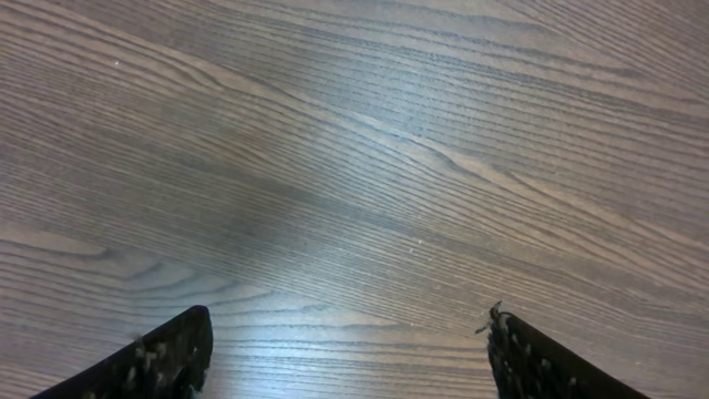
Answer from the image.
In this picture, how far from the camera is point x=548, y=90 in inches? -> 12.1 inches
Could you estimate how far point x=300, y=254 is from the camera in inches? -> 12.0 inches
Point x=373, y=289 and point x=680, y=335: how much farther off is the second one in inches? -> 2.4 inches
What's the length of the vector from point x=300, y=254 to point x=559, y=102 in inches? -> 10.2 inches
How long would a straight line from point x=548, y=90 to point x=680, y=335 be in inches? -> 12.2 inches
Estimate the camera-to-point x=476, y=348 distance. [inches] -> 13.7 inches
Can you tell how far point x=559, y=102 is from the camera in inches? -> 12.2 inches
